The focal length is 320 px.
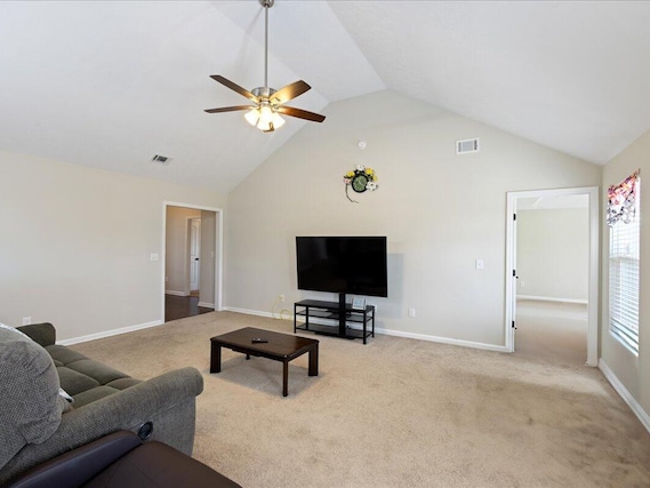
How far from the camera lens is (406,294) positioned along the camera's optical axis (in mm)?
4723

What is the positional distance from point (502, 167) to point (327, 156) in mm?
2632

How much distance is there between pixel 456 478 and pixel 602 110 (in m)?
2.88

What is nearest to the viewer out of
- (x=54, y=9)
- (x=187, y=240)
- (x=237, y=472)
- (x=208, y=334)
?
(x=237, y=472)

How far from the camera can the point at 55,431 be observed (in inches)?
51.6

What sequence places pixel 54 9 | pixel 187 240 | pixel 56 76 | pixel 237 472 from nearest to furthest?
pixel 237 472 < pixel 54 9 < pixel 56 76 < pixel 187 240

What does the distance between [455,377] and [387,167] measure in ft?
9.85

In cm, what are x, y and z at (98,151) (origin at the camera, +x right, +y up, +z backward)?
(-303, 124, -440)

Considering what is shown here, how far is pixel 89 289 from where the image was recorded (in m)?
4.65

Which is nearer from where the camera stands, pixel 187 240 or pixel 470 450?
pixel 470 450

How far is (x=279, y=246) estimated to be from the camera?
5.88 metres

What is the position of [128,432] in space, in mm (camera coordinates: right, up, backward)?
(-872, -838, -1455)

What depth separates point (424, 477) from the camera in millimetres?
1906

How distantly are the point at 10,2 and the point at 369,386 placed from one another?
440 centimetres

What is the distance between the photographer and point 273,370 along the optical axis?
3.46 m

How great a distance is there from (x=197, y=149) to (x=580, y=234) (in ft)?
29.5

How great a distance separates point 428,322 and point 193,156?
4.43 metres

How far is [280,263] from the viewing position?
586 cm

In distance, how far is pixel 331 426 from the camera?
2.43 meters

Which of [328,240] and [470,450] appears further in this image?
[328,240]

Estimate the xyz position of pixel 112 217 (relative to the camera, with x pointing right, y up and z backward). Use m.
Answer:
(-3.16, 0.39, -4.88)

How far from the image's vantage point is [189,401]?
6.15 ft

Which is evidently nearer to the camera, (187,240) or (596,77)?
(596,77)
